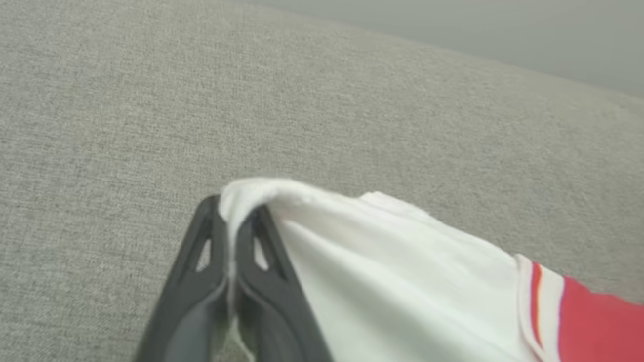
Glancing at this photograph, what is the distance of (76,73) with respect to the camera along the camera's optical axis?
21.7cm

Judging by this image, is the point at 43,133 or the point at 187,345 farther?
the point at 43,133

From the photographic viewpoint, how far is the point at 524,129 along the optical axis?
13.16 inches

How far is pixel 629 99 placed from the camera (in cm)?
49.2

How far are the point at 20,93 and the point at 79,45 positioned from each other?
5.3 cm

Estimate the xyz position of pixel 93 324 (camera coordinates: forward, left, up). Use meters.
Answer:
(0.139, 0.072, -0.046)

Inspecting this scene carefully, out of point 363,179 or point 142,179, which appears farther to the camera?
point 363,179

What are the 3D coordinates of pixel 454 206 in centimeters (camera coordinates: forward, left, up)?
(24.5, -6.1, -1.2)

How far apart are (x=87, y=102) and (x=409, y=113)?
18.2 centimetres

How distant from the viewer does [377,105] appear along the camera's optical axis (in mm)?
290

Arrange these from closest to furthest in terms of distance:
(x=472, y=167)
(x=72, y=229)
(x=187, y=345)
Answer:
(x=187, y=345) < (x=72, y=229) < (x=472, y=167)

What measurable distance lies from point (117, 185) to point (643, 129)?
40.2cm

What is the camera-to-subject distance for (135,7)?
29.2 centimetres

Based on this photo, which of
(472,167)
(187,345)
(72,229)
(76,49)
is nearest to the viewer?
(187,345)

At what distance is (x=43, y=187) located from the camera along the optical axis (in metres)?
0.165

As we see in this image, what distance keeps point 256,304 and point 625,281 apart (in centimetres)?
23.1

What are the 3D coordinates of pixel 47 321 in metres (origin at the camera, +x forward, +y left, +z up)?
(0.134, 0.085, -0.044)

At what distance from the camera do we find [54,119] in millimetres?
191

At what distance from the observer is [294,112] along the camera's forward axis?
25.6cm

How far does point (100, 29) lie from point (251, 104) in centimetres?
10.2

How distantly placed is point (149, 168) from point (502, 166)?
19.3cm

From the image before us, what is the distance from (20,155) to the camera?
0.171 meters

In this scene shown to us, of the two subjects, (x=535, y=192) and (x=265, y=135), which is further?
(x=535, y=192)
